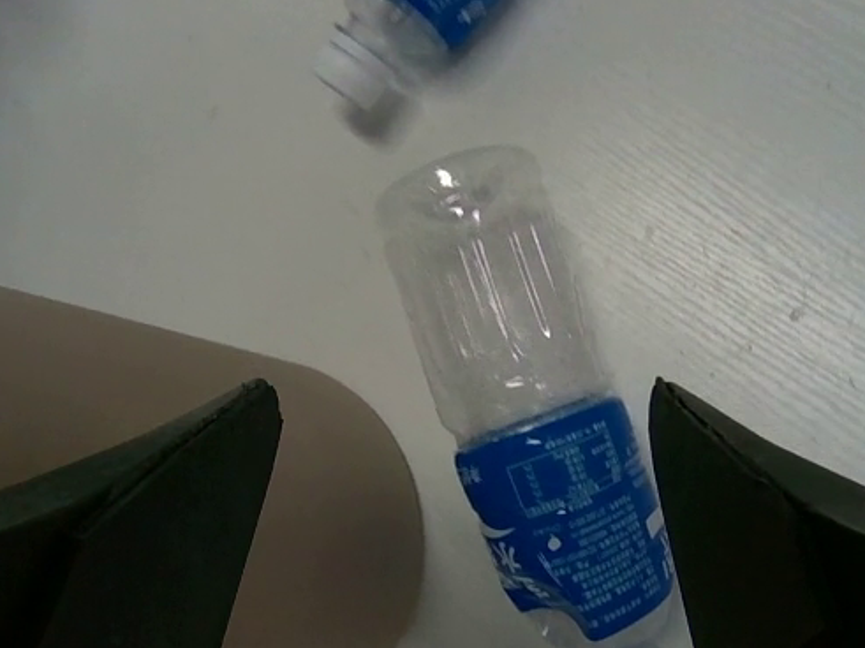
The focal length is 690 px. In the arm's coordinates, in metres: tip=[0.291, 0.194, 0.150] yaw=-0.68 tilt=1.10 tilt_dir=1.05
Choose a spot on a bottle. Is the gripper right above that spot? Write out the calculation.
Bottle: pixel (555, 485)
Spot straight below the gripper: (543, 416)
Error right in the picture ~ 0.004 m
Error up in the picture ~ -0.021 m
Picture right, in the arm's axes = (cos(yaw), sin(yaw)) = (cos(-0.68), sin(-0.68)) = (0.778, -0.629)
Picture up, in the arm's axes = (-sin(yaw), cos(yaw)) = (0.629, 0.778)
Move = error right * picture right + error up * picture up = 0.004 * (0.778, -0.629) + (-0.021) * (0.629, 0.778) = (-0.010, -0.019) m
Target = tip + move = (0.291, 0.194) + (-0.010, -0.019) = (0.281, 0.175) m
Length of the move = sqrt((-0.010)**2 + (-0.019)**2) = 0.021 m
Lined up (within 0.02 m)? 0.021 >= 0.02, so no
